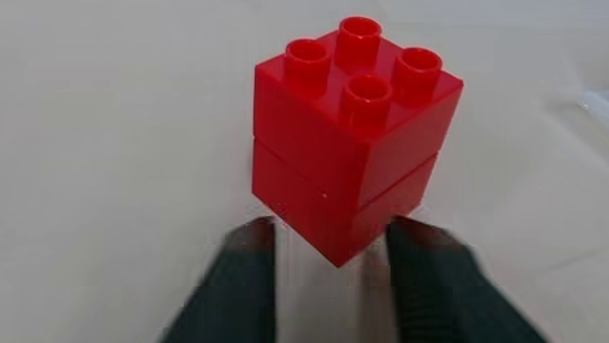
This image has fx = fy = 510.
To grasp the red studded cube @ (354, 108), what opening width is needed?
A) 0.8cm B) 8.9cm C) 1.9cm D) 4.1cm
D)
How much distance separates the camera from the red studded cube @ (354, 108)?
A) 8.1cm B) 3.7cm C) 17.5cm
A)
